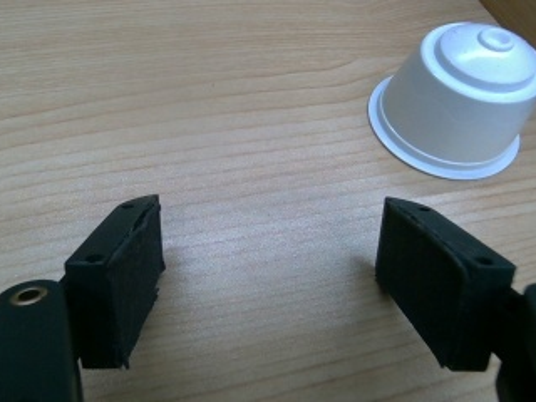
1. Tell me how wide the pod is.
4.2 centimeters
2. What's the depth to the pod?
10.9 centimeters
